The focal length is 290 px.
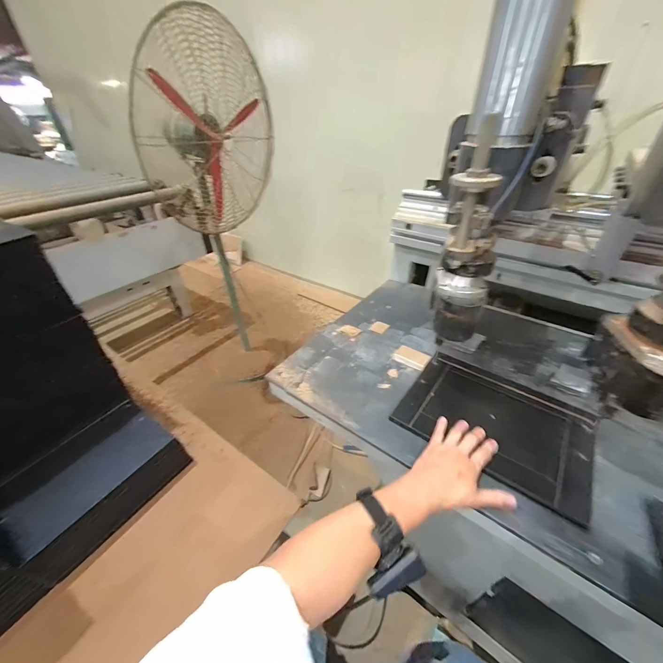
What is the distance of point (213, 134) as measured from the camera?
3.427 ft

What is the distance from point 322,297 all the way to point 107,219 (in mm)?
1422

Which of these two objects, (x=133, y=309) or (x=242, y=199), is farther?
(x=133, y=309)

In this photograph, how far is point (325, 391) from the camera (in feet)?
1.876

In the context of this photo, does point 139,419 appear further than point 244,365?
No

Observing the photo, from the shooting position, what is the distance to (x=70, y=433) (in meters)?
0.627

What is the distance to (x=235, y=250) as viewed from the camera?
8.675 ft

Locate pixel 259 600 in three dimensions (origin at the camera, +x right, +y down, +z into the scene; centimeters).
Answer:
(-6.4, 23.8, 26.1)

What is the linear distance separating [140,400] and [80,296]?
2.844 ft

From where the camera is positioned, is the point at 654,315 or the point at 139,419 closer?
the point at 654,315

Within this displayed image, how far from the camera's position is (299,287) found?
2.306m

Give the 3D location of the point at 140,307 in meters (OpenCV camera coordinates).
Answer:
(-1.317, -0.164, 2.032)

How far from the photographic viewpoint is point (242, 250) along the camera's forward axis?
2694mm

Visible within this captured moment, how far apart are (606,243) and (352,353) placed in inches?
21.86

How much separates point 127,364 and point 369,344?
1614 millimetres

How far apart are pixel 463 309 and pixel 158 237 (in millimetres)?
1461

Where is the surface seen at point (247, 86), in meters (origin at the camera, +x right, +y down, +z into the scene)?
(-0.301, -0.880, 1.059)

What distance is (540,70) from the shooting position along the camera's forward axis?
0.336 m

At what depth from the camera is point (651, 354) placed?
35.9 cm

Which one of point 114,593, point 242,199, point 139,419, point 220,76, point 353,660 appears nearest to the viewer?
point 114,593

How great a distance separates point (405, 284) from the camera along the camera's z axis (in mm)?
913

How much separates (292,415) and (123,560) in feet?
2.890

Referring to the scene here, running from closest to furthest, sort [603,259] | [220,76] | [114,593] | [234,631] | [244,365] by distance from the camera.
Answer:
1. [234,631]
2. [114,593]
3. [603,259]
4. [220,76]
5. [244,365]
